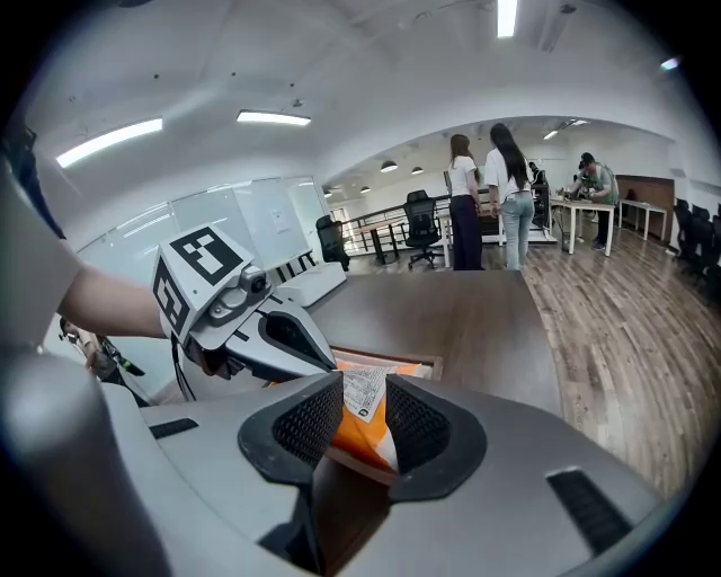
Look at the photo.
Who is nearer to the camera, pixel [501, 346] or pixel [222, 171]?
pixel [501, 346]
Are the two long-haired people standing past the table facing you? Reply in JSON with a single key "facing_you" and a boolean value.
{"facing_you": false}
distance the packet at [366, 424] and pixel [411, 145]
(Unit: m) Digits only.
4.148
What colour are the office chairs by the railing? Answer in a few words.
Black.
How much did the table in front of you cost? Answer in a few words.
Can't tell from the photo.
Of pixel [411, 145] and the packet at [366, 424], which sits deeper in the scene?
pixel [411, 145]
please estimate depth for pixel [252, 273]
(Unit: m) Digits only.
0.150
